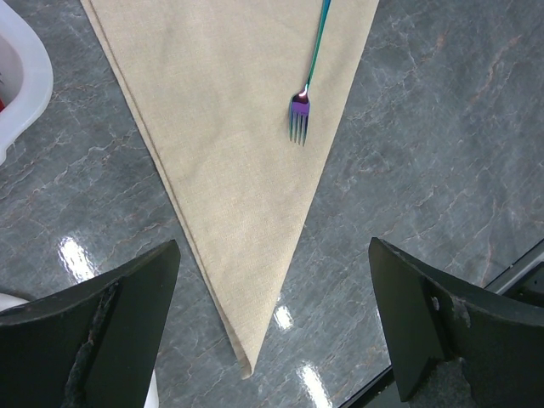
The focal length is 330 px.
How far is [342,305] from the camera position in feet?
1.317

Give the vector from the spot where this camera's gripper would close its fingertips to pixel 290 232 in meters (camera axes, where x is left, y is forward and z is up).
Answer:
(-0.016, 0.207, -0.011)

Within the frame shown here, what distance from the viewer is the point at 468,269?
19.45 inches

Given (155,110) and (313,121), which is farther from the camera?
(313,121)

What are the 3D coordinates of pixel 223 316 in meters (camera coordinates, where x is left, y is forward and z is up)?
(0.054, 0.340, -0.114)

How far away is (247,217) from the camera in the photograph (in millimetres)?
343

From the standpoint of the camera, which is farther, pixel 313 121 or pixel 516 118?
pixel 516 118

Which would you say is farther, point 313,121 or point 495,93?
point 495,93

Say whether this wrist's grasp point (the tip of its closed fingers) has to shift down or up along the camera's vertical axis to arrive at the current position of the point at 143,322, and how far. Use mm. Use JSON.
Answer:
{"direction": "down", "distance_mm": 20}

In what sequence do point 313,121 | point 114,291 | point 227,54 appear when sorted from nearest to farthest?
1. point 114,291
2. point 227,54
3. point 313,121

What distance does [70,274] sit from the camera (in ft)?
0.929

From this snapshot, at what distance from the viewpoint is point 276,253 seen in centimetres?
35.0

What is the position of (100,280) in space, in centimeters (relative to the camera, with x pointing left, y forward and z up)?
(5.2, 9.7, -2.2)

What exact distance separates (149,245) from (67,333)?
24.9 centimetres

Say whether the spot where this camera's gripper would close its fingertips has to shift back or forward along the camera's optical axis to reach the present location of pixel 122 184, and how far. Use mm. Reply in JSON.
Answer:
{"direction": "forward", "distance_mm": 148}

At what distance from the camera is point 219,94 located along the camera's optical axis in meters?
0.327

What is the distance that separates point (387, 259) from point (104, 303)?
9.5cm

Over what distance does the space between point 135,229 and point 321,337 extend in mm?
242

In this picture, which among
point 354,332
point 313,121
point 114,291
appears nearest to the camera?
point 114,291

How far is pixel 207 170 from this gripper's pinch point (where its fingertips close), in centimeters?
19.5

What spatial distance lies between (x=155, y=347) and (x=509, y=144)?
59.4 cm

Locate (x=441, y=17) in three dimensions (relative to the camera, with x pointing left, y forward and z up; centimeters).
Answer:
(-22.6, 45.1, 25.7)

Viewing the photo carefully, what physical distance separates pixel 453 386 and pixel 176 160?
0.930ft

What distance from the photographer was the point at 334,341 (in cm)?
39.9

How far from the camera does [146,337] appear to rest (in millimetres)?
112

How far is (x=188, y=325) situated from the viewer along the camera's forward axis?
327 millimetres

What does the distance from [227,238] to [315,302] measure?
0.438 ft
